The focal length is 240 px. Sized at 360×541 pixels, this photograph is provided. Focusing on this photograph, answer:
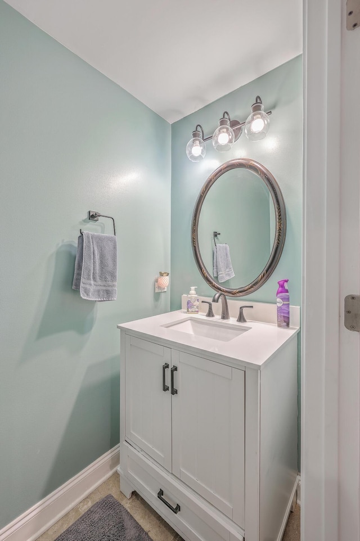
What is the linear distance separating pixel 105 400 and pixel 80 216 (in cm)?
110

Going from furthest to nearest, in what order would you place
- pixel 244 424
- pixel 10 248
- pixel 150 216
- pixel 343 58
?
pixel 150 216 > pixel 10 248 > pixel 244 424 > pixel 343 58

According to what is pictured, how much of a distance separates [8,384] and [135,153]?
4.86ft

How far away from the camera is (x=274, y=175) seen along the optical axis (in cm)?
136

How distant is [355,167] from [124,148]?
1337mm

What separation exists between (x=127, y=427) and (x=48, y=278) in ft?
2.92

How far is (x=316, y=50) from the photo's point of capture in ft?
2.09

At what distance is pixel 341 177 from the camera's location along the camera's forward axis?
607 mm

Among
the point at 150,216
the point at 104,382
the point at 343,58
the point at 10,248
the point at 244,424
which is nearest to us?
the point at 343,58

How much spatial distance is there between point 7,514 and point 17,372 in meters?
0.60

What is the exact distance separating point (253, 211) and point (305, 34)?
833 mm

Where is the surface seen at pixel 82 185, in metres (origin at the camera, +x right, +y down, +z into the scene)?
(-0.54, -0.47, 1.32)

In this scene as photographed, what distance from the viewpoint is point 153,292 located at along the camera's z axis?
176cm

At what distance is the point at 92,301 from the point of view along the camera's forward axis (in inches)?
54.4

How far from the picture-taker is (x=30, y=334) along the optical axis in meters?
1.13

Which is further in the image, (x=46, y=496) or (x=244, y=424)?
(x=46, y=496)

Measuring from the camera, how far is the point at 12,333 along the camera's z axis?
107cm

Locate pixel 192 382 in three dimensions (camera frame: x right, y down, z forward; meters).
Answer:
(0.05, 0.47, 0.98)

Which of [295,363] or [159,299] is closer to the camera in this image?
[295,363]

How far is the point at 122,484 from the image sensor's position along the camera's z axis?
4.26ft

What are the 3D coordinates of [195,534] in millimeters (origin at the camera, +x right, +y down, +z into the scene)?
(64, 1088, 976)

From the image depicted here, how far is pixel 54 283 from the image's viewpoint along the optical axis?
1218mm

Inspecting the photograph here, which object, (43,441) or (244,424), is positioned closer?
(244,424)
